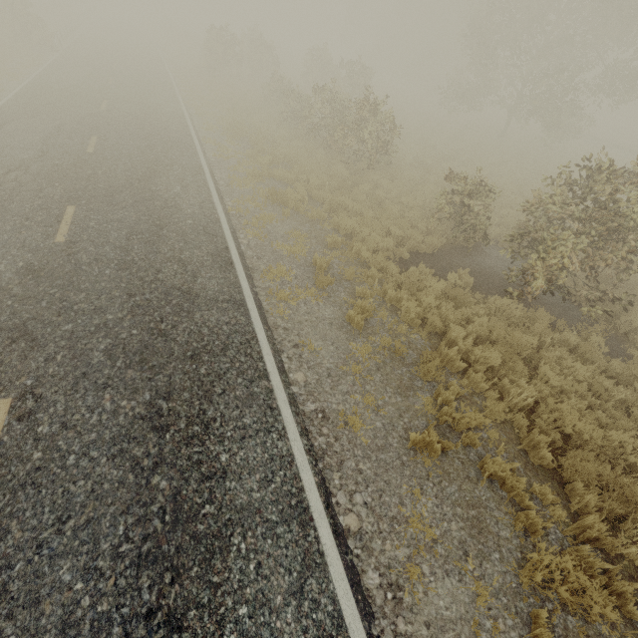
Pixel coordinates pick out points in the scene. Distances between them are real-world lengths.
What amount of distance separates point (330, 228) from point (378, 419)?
6740 millimetres

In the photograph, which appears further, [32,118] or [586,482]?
[32,118]

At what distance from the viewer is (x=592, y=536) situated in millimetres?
4309

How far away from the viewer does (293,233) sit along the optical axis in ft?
31.3

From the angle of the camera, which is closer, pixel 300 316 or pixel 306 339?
pixel 306 339

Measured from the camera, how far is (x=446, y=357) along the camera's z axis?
6.54 metres

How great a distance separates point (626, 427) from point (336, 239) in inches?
296

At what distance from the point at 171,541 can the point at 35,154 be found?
12.3 meters

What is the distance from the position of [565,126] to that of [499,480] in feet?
100

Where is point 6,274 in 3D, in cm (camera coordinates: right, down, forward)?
(-584, -83, 596)

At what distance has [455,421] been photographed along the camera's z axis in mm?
5477

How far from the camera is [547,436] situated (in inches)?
210

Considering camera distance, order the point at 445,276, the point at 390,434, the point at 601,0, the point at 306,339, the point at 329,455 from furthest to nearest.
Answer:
the point at 601,0 > the point at 445,276 > the point at 306,339 > the point at 390,434 > the point at 329,455

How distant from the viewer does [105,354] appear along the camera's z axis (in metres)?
5.06

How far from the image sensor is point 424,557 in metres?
4.00

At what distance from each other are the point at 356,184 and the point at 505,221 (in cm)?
619

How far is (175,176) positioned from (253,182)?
105 inches

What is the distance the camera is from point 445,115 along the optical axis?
32500mm

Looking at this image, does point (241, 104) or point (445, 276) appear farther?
point (241, 104)

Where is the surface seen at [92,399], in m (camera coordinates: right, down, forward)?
(-3.19, 1.13, 4.49)

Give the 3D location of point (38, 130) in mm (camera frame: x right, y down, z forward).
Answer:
(-10110, -6806, 11492)

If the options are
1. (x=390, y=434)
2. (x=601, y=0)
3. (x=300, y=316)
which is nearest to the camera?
(x=390, y=434)

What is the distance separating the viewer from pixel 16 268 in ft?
20.1
